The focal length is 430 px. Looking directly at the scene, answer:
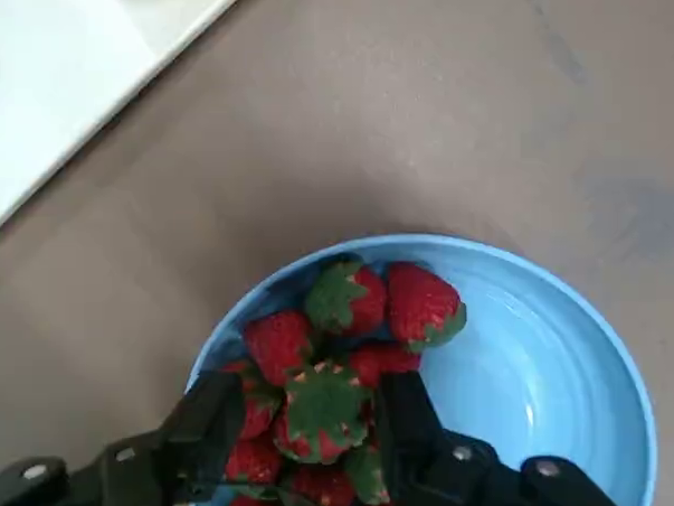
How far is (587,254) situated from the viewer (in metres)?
0.186

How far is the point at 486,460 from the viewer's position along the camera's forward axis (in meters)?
0.094

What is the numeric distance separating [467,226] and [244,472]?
14.1cm

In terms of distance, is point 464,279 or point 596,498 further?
point 464,279

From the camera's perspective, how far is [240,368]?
7.10 inches

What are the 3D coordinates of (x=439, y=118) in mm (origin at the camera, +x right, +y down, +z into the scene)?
(43, -56, 180)

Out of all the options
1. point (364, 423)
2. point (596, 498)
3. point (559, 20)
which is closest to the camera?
point (596, 498)

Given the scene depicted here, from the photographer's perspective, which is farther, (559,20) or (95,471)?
(559,20)

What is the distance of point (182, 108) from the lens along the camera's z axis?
18.7 cm

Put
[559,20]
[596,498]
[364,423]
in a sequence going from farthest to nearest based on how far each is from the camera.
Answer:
1. [559,20]
2. [364,423]
3. [596,498]

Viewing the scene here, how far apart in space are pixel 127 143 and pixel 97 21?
51 mm

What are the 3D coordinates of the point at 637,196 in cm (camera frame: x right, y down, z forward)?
(12.7, -2.4, 18.0)

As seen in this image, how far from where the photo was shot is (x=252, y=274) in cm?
19.8

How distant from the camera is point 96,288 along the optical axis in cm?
20.4

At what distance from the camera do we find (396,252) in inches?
6.86

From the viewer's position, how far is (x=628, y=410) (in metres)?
0.173

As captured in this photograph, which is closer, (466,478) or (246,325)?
(466,478)

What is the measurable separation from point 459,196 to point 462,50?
59 mm

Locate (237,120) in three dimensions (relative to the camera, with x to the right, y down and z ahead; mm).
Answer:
(-43, -57, 186)

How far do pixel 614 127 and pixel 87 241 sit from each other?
236mm

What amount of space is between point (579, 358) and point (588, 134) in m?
0.094

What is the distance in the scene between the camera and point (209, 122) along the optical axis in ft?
0.615

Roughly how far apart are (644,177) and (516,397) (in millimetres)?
109
